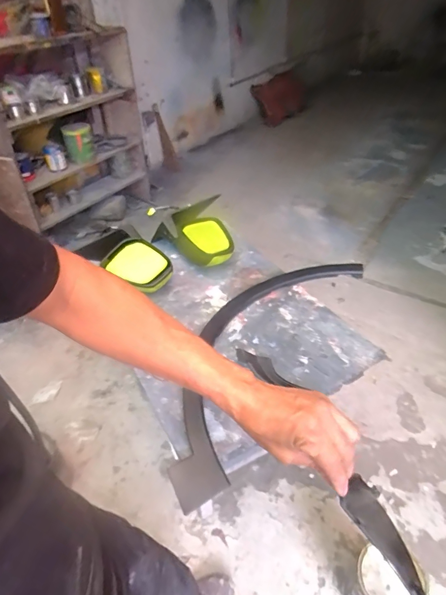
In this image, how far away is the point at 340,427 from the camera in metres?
0.393

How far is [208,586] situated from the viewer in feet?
3.481

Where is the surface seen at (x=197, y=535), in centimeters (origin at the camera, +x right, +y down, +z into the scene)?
(-7.7, 72.3, 117.9)

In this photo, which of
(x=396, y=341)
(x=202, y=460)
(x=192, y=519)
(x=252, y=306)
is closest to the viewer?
(x=202, y=460)

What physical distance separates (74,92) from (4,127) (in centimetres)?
46.6

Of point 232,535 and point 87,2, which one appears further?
point 87,2

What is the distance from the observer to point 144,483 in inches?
52.03

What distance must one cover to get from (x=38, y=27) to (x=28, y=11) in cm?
14.1

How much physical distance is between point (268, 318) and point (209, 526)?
2.236ft

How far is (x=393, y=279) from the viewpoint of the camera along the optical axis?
2069 mm

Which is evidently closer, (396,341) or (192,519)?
(192,519)

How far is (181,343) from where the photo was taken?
1.401ft

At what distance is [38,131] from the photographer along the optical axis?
208.7 cm

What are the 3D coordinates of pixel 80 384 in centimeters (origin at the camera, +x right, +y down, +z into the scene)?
(-60.4, 37.1, 164.7)

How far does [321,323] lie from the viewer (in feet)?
3.358

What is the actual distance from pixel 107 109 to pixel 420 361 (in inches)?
87.42

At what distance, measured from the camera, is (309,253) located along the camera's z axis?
2.298 m

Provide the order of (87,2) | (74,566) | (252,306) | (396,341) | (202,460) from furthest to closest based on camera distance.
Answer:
(87,2)
(396,341)
(252,306)
(202,460)
(74,566)

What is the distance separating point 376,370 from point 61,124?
1994mm

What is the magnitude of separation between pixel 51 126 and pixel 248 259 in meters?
1.534

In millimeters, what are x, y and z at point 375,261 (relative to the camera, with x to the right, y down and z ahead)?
(859, -200, 2182)

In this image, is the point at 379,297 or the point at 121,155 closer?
the point at 379,297

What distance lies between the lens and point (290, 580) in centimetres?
109.7
